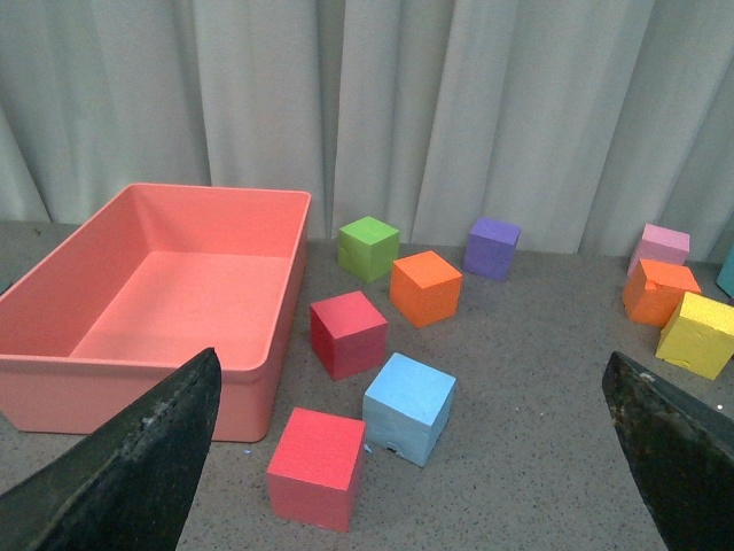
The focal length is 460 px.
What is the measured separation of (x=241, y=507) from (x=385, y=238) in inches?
14.71

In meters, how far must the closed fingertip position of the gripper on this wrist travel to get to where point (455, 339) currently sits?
0.453

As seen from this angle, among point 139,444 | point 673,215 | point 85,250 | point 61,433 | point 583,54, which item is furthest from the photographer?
point 673,215

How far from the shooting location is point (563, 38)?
1.835 feet

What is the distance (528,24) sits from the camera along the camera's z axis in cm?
56.2

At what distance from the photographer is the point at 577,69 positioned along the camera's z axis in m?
0.575

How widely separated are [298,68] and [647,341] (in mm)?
556

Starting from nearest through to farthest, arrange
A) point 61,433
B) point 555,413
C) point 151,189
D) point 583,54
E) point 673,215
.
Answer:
1. point 61,433
2. point 555,413
3. point 583,54
4. point 151,189
5. point 673,215

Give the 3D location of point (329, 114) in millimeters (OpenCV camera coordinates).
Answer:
(-51, -236, 641)

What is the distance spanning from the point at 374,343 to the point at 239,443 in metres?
0.161

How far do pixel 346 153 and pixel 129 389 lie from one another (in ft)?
1.381

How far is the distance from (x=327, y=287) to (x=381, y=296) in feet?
0.243

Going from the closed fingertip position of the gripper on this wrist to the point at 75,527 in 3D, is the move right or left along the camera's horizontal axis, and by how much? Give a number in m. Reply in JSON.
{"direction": "left", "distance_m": 0.047}

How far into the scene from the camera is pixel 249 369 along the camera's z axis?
34.1 centimetres

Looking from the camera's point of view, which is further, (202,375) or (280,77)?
(280,77)

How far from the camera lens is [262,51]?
0.580 metres

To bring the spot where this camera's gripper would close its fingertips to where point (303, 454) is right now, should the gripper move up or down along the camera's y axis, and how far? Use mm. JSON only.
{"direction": "down", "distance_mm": 106}

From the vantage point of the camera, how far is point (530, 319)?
579 mm

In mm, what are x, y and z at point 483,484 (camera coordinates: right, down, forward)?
(99, 170, 384)

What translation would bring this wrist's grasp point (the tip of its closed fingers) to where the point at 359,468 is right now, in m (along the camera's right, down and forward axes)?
(-0.015, 0.130, 0.261)

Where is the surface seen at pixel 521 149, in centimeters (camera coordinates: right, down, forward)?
(21.9, -18.7, 64.4)

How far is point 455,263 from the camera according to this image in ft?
2.254

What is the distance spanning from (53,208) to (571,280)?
32.06 inches

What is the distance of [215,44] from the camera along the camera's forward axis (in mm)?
581

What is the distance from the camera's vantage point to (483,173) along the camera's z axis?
657 millimetres

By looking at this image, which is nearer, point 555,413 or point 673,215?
point 555,413

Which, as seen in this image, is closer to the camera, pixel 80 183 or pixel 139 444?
pixel 139 444
